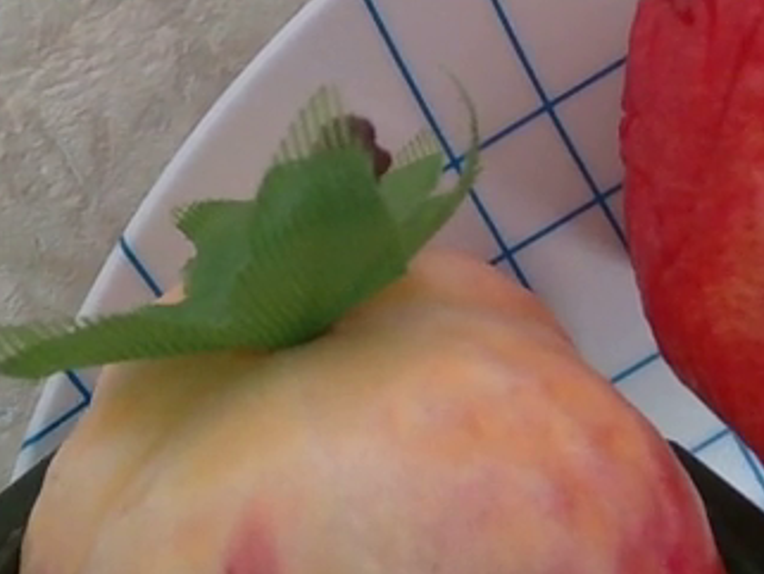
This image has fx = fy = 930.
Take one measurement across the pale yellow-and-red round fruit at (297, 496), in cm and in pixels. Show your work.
True span ≈ 5.3 cm
Edge pixels: (39, 496), (698, 496)
Span in the image = 698 - 39 = 659 px
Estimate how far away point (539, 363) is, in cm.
7.1
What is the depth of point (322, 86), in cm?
10.0
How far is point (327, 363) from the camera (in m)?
0.071
